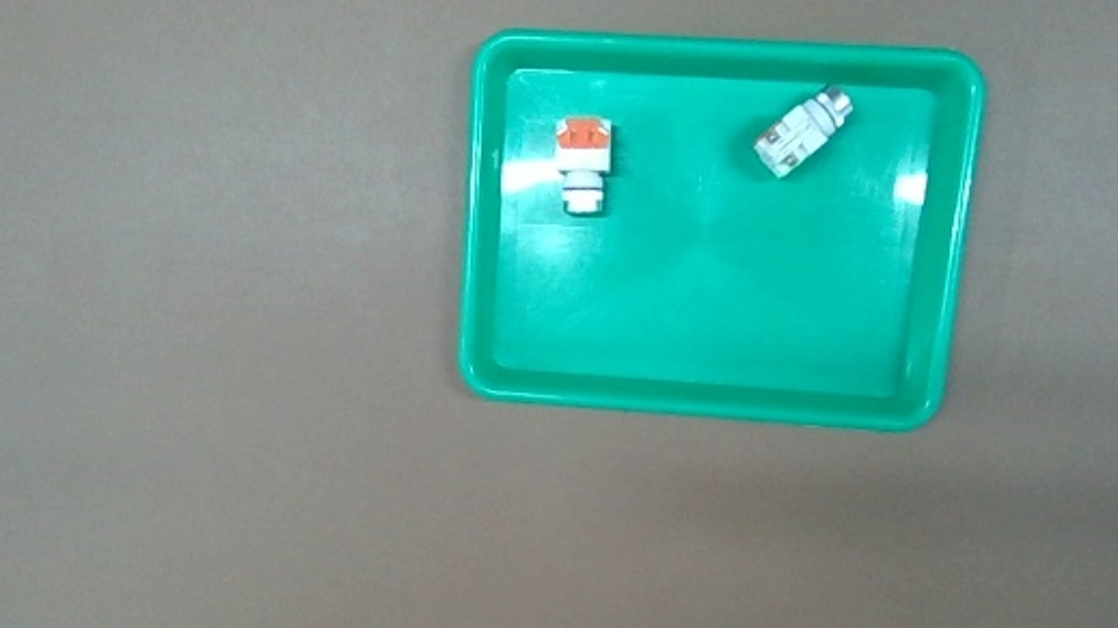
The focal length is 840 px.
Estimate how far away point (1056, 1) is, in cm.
54.8
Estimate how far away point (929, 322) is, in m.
0.570
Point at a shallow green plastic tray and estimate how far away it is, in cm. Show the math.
Pixel: (732, 292)
Edges: (467, 210), (964, 243)
Size in the image = √((964 - 467)² + (243 - 210)²) = 498 px
Real size ≈ 33.7 cm
Depth = focal length · real size / size in the image = 840 · 33.7 / 498 = 56.8 cm
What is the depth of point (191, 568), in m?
0.666
